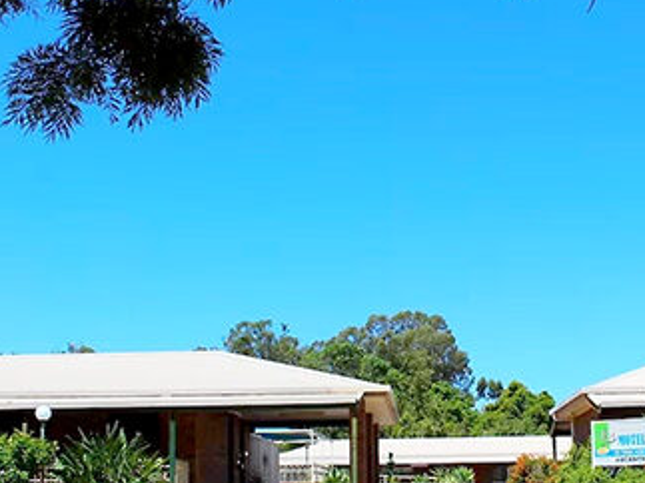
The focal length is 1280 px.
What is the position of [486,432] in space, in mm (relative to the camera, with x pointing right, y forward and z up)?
(10031, 78021, -11701)

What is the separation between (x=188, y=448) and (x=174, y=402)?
2.04m

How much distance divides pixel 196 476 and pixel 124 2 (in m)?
25.3

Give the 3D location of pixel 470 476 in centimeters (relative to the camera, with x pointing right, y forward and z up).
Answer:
(622, 5365, -989)

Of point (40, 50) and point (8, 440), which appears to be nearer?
point (40, 50)

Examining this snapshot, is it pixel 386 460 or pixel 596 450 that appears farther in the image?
pixel 386 460

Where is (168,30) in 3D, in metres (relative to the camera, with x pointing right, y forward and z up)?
(-0.49, 4.14, 0.67)

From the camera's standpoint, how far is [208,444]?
3020 centimetres

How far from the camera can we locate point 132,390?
1087 inches

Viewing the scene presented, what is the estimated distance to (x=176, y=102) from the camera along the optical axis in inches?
162

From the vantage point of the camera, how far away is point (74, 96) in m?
4.05

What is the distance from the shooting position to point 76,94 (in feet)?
13.3

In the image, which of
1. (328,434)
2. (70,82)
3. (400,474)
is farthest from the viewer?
(328,434)

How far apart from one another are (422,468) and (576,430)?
71.0 feet

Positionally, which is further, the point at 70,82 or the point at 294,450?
the point at 294,450

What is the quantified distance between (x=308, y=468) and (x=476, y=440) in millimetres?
15633

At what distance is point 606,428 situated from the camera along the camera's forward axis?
23399 millimetres

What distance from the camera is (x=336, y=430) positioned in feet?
255

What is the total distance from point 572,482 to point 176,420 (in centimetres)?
882

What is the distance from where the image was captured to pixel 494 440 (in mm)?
62690

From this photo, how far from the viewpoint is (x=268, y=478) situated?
4214 centimetres

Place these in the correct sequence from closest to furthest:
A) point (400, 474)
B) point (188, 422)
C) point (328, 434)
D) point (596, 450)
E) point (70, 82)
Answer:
point (70, 82), point (596, 450), point (188, 422), point (400, 474), point (328, 434)

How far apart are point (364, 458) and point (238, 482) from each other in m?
3.85
